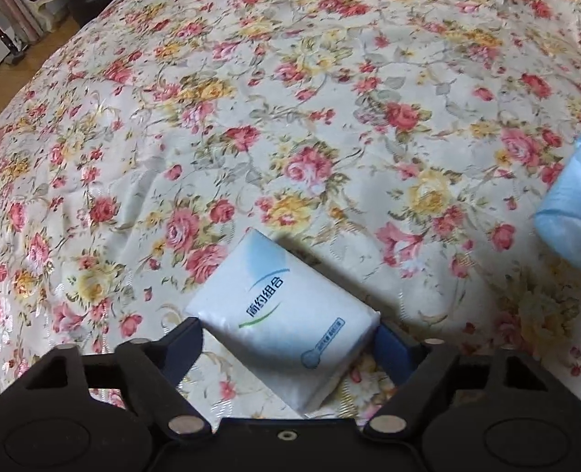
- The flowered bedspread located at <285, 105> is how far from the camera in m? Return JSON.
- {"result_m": 0.219}
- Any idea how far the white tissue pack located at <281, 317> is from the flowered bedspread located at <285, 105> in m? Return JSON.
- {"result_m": 0.148}
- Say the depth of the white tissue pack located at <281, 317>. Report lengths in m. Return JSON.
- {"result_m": 0.131}
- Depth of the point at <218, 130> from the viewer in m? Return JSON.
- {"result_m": 0.224}
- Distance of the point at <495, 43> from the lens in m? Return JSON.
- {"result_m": 0.208}
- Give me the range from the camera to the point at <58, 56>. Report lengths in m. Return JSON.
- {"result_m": 0.370}
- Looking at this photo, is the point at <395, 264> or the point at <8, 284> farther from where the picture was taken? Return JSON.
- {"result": "point at <8, 284>"}
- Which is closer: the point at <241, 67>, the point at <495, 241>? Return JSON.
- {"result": "point at <495, 241>"}
